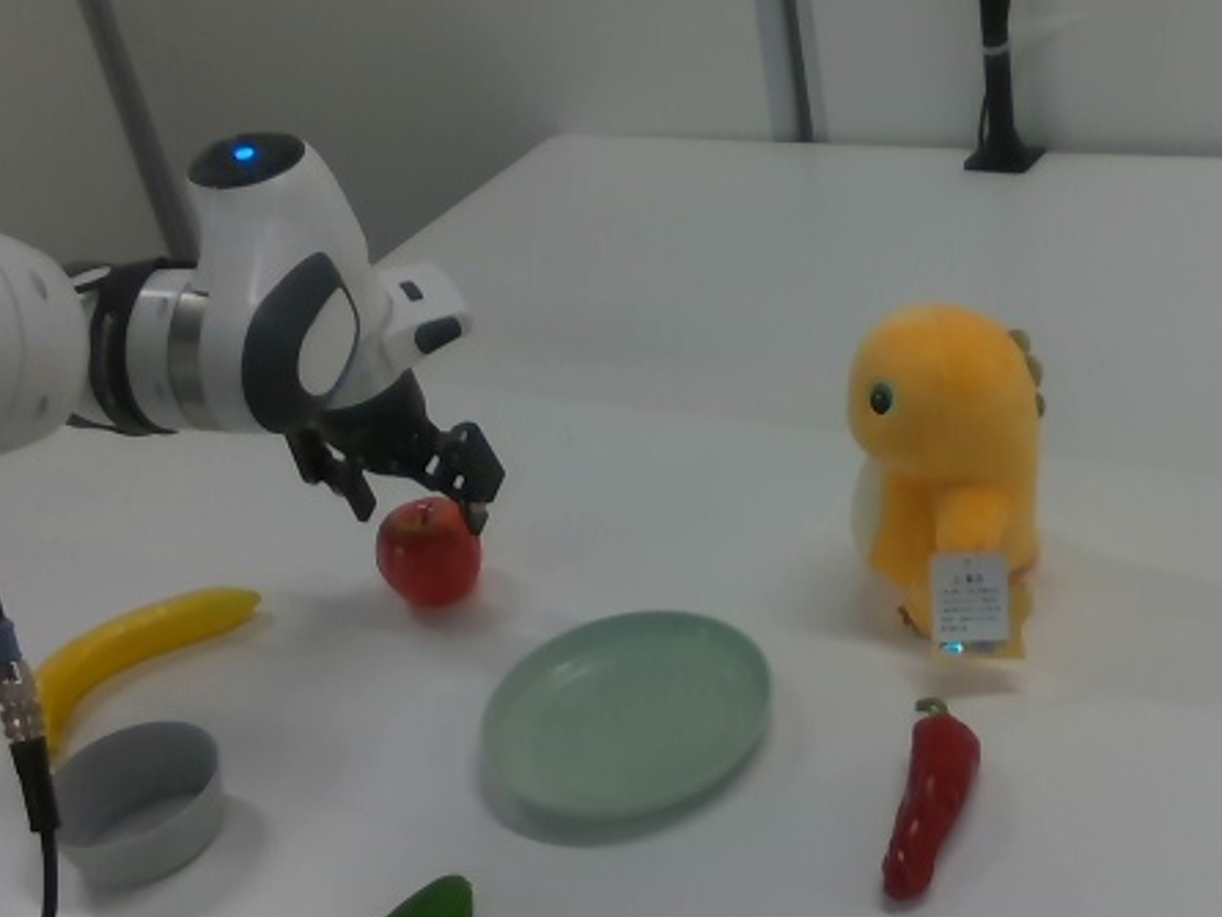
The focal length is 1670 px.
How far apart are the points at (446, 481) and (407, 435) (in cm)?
5.6
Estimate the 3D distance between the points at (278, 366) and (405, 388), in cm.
17.8
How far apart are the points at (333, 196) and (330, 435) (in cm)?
18.7
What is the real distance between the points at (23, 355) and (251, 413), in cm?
23.0
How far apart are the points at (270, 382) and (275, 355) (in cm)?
1.6
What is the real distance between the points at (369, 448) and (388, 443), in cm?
1.3
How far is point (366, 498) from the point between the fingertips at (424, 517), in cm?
4.6
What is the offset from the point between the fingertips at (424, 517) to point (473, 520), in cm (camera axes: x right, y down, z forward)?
4.2, 0.2, -3.0
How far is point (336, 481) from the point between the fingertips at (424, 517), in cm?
7.1
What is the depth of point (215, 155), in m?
0.990
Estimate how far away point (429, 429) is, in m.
1.170
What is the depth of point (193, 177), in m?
0.980
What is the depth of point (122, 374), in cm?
96.2
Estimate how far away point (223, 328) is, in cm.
94.4
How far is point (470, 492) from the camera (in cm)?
119.7
